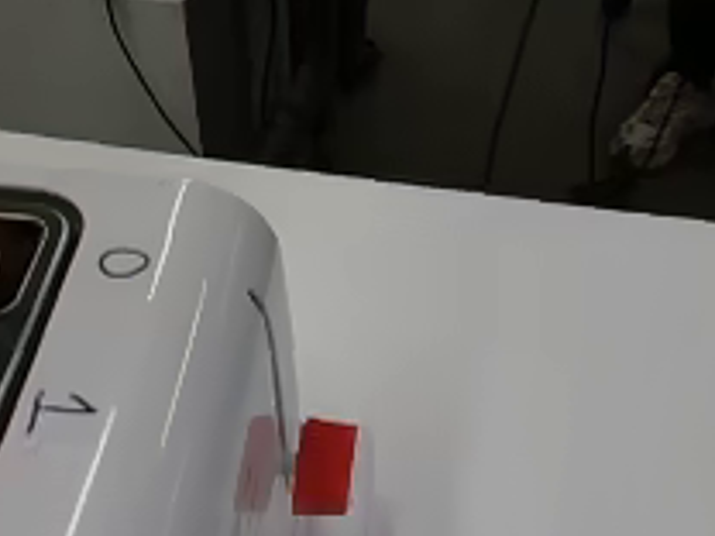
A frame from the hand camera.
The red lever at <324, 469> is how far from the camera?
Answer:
30.3 cm
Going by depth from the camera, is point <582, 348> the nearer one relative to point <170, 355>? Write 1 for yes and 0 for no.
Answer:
0
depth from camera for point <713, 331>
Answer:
54.5 cm
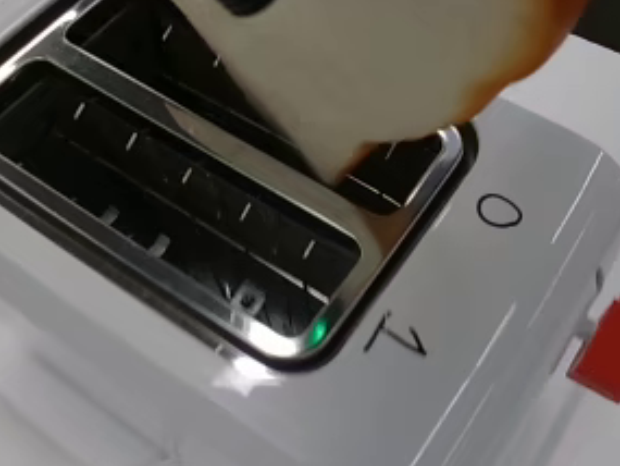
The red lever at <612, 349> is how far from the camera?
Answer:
21.9 cm
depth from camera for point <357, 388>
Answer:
17.1 cm
